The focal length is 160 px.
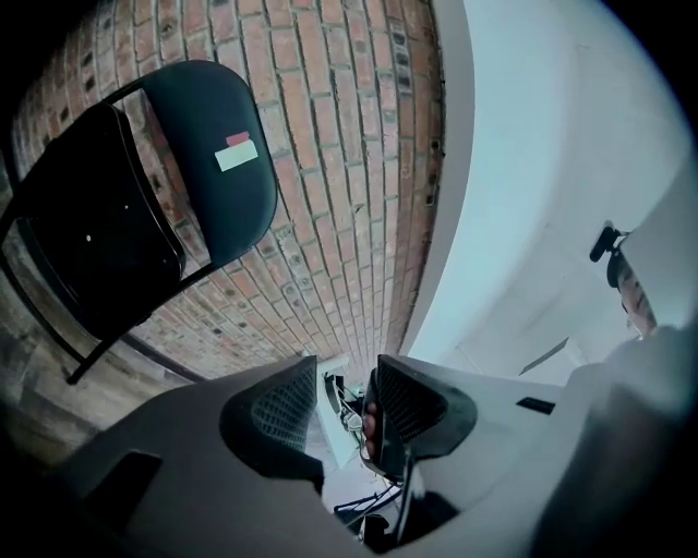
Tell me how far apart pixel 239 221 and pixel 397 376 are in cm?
37.7

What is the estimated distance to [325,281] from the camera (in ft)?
1.95

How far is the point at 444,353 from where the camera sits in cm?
225.1

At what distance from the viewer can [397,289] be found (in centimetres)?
80.8

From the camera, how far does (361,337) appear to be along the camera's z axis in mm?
993

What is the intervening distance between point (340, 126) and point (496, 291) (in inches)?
77.03

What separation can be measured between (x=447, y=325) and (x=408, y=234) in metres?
0.97

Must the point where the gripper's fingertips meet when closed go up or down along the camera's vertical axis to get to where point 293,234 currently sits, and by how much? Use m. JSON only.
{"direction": "up", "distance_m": 0.169}

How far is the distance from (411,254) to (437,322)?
23.41 inches

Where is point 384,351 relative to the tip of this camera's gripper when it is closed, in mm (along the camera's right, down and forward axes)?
(311, 604, 1237)

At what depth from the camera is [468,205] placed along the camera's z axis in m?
0.42

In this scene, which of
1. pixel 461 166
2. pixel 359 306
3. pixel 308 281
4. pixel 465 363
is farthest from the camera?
pixel 465 363

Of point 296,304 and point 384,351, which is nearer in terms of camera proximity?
point 296,304

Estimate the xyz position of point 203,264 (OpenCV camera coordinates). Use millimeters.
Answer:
(-403, -33, 375)

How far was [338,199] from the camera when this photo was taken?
1.401 feet

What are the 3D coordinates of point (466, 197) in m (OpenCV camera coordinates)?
(0.351, -0.233, 0.401)

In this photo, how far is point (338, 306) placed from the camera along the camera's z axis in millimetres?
713

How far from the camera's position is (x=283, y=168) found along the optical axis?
326 mm

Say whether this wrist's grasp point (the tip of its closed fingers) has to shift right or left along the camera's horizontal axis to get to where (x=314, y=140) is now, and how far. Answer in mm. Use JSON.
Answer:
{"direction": "left", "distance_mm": 84}

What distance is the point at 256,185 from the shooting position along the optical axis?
0.942 ft

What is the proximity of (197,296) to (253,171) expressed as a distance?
428 millimetres

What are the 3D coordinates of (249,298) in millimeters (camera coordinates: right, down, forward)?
(-331, 74, 505)

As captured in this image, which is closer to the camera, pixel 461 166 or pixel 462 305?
pixel 461 166

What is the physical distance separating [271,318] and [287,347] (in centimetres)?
24.7

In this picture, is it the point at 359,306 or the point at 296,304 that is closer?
the point at 296,304

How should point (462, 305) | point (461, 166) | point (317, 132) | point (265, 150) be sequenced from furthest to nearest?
point (462, 305)
point (461, 166)
point (317, 132)
point (265, 150)

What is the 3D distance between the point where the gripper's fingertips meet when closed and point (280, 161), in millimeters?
406
